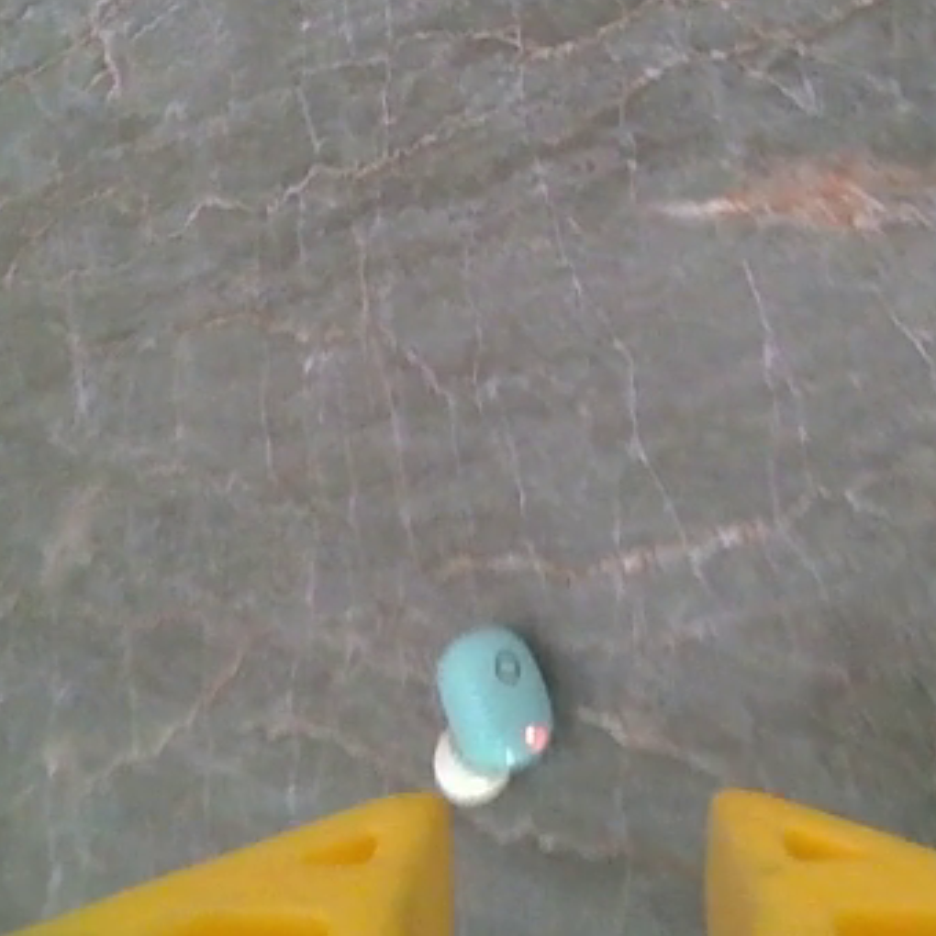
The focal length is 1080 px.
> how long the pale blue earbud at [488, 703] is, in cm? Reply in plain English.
Taking its longest dimension, the pale blue earbud at [488, 703] measures about 2.8 centimetres.
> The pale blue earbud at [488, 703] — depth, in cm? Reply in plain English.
The pale blue earbud at [488, 703] lies at roughly 16.0 centimetres from the camera.
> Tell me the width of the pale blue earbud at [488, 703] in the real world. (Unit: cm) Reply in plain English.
The physical width of the pale blue earbud at [488, 703] comes out to 1.7 centimetres.
